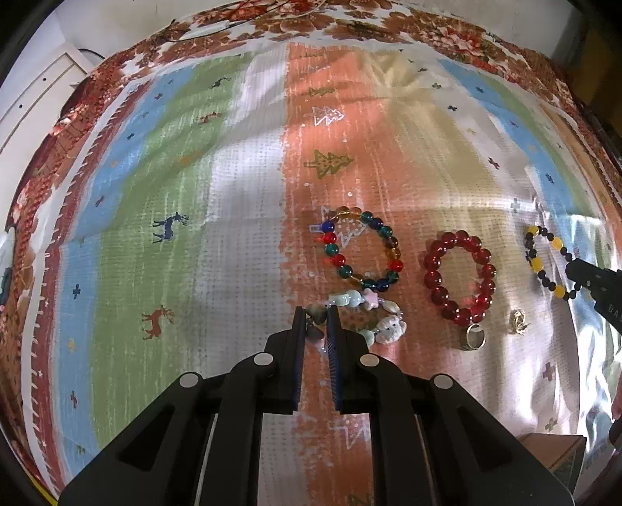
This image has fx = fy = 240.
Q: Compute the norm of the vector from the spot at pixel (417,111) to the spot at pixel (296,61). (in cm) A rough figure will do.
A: About 21 cm apart.
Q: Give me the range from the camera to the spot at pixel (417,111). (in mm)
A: It's 243 mm away.
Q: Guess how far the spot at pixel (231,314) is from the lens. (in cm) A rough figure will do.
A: I'd estimate 15 cm.
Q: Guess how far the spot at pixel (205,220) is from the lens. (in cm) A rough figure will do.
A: About 18 cm.
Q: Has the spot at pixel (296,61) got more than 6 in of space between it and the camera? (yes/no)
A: Yes
